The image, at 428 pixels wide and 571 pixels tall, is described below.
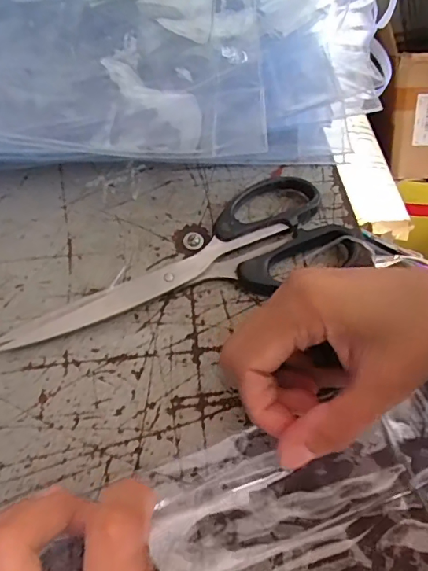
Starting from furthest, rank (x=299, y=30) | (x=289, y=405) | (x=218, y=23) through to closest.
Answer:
(x=218, y=23), (x=299, y=30), (x=289, y=405)

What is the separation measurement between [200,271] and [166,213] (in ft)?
0.164

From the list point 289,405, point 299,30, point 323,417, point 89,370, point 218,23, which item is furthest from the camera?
point 218,23

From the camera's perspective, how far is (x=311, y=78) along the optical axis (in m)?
0.287

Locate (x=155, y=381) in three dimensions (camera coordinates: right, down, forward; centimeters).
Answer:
(-2.9, 4.7, 22.9)

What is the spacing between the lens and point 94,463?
0.210 meters

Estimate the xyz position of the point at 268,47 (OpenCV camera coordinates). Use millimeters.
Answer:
(34, -148, 281)

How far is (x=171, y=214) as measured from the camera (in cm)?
28.2

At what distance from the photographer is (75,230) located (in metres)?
0.276

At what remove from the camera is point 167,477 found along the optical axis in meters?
0.207

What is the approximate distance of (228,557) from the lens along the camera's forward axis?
0.193 meters

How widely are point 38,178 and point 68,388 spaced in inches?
5.80

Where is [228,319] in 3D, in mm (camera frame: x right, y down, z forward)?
(8, 18, 247)

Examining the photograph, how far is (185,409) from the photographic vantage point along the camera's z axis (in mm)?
222

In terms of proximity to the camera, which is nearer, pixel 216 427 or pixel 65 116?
pixel 216 427

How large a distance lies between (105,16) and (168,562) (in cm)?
35.0

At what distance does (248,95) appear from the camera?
0.886 feet

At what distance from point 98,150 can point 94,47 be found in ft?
0.288

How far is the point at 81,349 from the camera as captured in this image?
0.237 m

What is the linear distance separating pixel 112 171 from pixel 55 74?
7.4cm

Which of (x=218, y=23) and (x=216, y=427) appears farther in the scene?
(x=218, y=23)

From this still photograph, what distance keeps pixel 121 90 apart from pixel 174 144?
0.188 ft

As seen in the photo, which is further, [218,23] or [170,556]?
[218,23]
